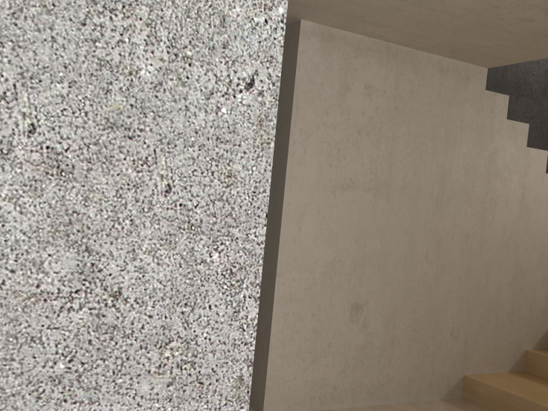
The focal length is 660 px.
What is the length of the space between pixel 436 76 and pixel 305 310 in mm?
1886

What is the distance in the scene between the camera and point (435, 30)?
4037 millimetres

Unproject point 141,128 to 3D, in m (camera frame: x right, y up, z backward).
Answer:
(-0.09, 0.05, -0.47)

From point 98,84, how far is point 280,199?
3.73m

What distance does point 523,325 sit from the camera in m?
5.19

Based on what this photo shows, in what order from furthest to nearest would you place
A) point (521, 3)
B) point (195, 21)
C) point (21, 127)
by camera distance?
point (521, 3) > point (195, 21) > point (21, 127)

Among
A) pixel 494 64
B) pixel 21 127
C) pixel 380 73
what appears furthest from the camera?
pixel 494 64

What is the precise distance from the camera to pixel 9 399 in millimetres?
437

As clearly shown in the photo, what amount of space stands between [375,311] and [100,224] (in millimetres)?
4190

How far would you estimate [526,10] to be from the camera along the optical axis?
3.47 m

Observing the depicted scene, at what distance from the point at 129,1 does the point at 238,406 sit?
308 mm

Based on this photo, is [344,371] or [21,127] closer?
[21,127]

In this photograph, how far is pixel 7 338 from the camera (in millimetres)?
435

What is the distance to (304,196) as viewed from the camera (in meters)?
4.21

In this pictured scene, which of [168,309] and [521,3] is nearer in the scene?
[168,309]

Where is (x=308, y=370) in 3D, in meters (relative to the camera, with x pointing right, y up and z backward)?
(0.23, -1.08, -4.29)

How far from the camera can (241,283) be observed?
1.67 ft

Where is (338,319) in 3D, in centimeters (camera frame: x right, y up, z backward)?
(43, -76, -437)

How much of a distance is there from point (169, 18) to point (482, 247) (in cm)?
478

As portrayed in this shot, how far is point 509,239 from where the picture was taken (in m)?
5.06

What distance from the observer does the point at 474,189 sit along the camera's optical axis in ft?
15.9

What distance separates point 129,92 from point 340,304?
4016 millimetres

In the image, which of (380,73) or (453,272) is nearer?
(380,73)
